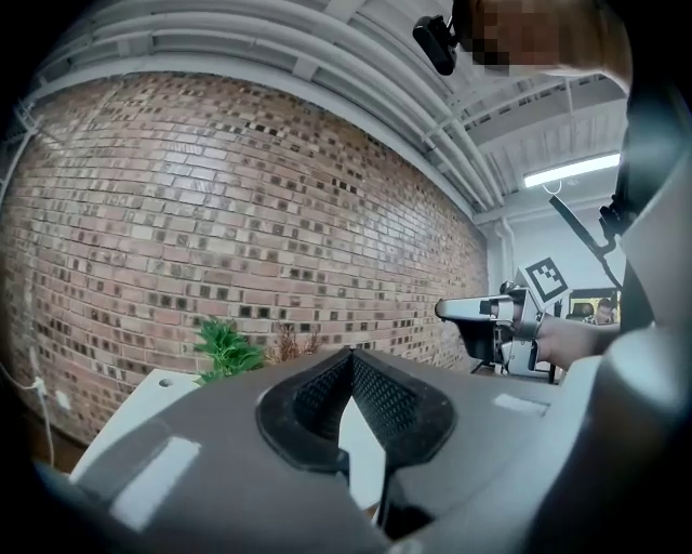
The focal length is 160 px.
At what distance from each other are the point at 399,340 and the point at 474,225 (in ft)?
7.49

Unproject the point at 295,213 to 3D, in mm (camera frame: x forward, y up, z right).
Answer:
(721, 281, -243)

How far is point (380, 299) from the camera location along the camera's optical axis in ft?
3.15

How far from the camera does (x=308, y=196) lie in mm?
758

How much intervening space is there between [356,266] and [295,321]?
1.385 feet

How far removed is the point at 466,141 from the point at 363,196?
3.852ft

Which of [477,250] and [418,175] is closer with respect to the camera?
[418,175]

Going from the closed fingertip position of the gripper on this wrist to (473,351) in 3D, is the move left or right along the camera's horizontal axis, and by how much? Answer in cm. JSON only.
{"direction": "right", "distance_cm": 19.3}

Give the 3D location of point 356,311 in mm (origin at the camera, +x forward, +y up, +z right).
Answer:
(867, -203, 47)

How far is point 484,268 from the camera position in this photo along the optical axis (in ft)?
7.51

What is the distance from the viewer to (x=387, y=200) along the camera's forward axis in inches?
41.62

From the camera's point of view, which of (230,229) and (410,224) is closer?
(230,229)

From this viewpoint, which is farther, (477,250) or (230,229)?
(477,250)

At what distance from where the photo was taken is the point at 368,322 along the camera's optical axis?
906 mm

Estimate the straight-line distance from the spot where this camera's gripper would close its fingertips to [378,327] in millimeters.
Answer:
897

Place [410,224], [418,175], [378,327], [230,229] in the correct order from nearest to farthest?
[230,229], [378,327], [410,224], [418,175]

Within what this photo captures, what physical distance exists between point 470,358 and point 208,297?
285.5 centimetres

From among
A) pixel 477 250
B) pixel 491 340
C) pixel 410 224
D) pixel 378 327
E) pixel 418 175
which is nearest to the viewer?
pixel 491 340

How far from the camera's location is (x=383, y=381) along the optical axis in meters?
0.08

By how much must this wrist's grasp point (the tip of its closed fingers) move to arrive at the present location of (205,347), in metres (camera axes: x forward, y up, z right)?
(0.252, -0.164, -0.420)

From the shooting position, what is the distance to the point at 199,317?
0.49 metres

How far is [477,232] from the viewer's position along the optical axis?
2.20 m

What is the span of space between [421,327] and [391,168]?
4.150 feet

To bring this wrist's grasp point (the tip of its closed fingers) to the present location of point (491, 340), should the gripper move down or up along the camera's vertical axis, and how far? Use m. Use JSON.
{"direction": "down", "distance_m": 0.046}

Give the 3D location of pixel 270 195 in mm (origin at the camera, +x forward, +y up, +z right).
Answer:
(660, 356, -349)

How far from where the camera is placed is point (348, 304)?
0.84 meters

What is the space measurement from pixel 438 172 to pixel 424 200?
66.7 centimetres
